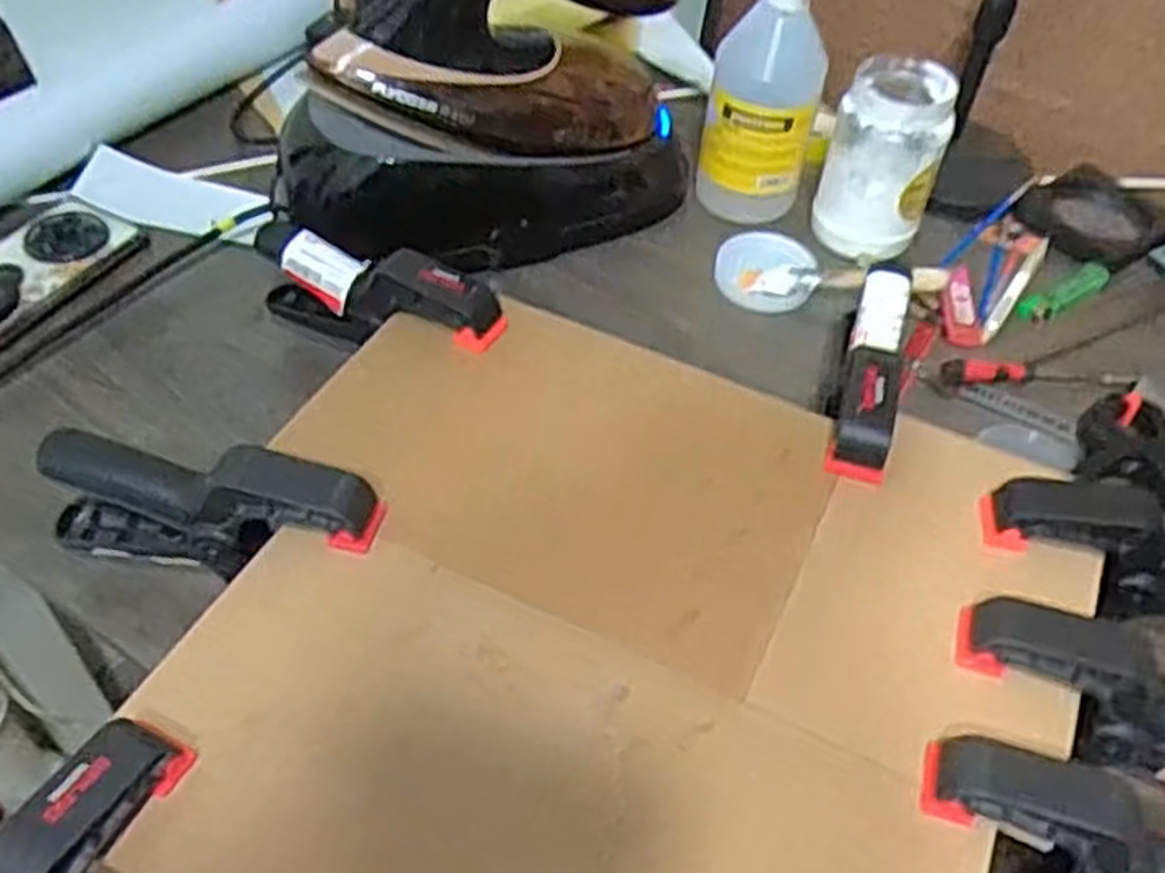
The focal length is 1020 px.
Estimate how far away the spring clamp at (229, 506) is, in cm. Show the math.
Opposite edges: (36, 469), (381, 504)
True size ≈ 16.3 cm
Size in the image = √((381 − 36)² + (504 − 469)²) = 347 px
Depth = focal length × true size / size in the image = 1020 × 16.3 / 347 = 47.9 cm
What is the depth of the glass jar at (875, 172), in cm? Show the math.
Opposite edges: (916, 57), (848, 259)
True size ≈ 15.0 cm
Size in the image = √((916 − 848)² + (259 − 57)²) = 213 px
Depth = focal length × true size / size in the image = 1020 × 15.0 / 213 = 71.8 cm
